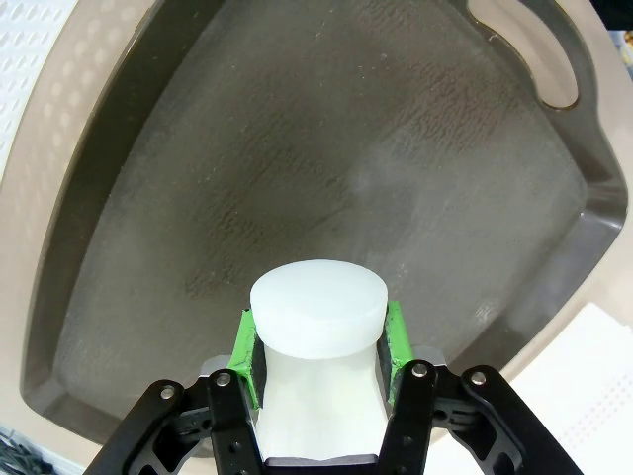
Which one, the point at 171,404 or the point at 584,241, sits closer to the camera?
the point at 171,404

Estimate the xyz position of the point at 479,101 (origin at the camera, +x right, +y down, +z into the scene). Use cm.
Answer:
(8.2, -7.2, 15.3)

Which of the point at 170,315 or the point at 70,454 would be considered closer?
the point at 170,315

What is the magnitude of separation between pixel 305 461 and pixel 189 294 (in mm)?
141

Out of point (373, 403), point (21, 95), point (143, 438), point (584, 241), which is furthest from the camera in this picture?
point (584, 241)

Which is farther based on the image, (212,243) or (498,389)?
(212,243)

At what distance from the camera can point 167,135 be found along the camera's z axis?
0.161 meters

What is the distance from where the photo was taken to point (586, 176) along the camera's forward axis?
0.535ft

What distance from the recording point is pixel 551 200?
171mm

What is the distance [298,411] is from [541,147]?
0.569 feet

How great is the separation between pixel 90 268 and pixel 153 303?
4.6cm

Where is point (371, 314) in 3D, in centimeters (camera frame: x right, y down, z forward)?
(2.0, 2.2, 11.7)

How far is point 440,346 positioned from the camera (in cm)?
21.1

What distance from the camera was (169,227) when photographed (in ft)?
0.592

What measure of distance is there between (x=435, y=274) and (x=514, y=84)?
11.1 cm

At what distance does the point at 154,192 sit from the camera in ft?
0.566

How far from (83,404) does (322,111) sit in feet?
0.967

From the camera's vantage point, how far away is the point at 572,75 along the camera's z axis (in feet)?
0.465

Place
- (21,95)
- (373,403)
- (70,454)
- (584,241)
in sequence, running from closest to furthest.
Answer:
(373,403), (21,95), (584,241), (70,454)

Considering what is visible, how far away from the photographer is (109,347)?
217 millimetres

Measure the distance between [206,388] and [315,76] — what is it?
13.5 centimetres

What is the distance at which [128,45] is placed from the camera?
141mm

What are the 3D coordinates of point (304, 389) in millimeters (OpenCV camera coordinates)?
(-2, 49, 119)
